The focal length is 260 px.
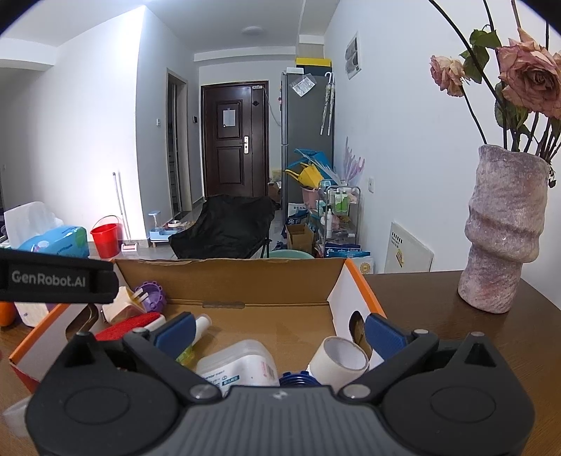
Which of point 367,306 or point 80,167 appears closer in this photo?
point 367,306

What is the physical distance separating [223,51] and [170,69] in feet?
4.183

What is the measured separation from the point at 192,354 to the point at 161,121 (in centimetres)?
319.7

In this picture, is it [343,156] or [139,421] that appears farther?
[343,156]

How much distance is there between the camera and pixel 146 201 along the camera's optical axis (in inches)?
96.87

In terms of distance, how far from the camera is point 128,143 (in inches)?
81.86

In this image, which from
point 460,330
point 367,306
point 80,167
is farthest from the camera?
point 80,167

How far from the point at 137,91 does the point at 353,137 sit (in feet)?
6.929

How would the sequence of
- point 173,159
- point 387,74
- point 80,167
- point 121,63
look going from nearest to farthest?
point 387,74, point 121,63, point 80,167, point 173,159

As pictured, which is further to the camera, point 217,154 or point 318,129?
point 217,154

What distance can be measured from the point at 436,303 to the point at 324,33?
3589 millimetres

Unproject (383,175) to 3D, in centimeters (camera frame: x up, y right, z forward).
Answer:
(45.5, 59.2, 139.1)

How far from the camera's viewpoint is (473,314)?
30.3 cm

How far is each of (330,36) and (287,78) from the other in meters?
0.816

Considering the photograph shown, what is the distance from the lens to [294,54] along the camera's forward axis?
133.28 inches

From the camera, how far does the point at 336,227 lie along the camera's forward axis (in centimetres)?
186.3

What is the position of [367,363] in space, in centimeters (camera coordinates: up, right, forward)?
(-9.2, 7.2, 19.6)

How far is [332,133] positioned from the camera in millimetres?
2559

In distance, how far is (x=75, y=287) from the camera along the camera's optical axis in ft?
0.289

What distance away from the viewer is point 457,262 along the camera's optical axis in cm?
74.6

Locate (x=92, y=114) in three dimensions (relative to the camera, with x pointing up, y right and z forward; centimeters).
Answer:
(145.5, -197.7, 189.4)

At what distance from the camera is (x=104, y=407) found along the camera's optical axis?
4.1cm

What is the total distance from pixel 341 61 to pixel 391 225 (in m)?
1.808
